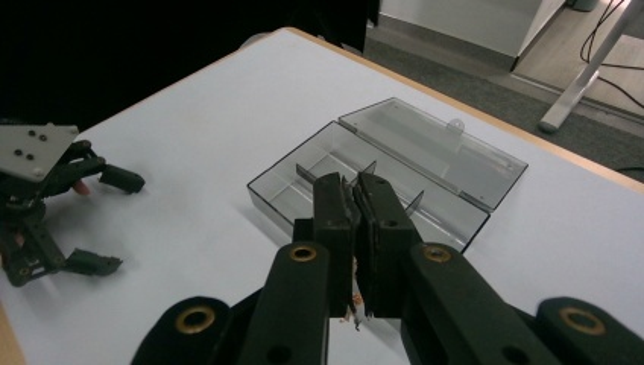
Operator: Estimate the distance from the camera to point [17, 336]. (in m) A rough figure will do. Reply in plain English.
Robot: About 0.3 meters.
Operator: Is it point [618, 152] or point [593, 20] that's closer to the camera? Reply in plain English.
Robot: Point [618, 152] sits closer.
Operator: Checking: how far is point [216, 233] from my camera right now? (in m) A rough figure will do. Reply in plain English.
Robot: The depth is 0.3 meters.
Operator: Find the real distance, not the image one, between point [216, 233] and point [17, 336]. (in m) A rough figure will do. Reply in plain English.
Robot: Best guess: 0.2 meters.
Operator: Looking at this photo, is point [243, 142] farther from the camera than point [530, 66]?
Robot: no
Operator: Determine the distance from point [593, 20] to point [530, 66]. (in m) A rough figure will do. Reply in plain English.
Robot: Around 0.7 meters, point to point.
Operator: distance from camera to point [277, 22]? (in m) A rough figure will do. Reply in plain English.
Robot: Its depth is about 1.4 meters.
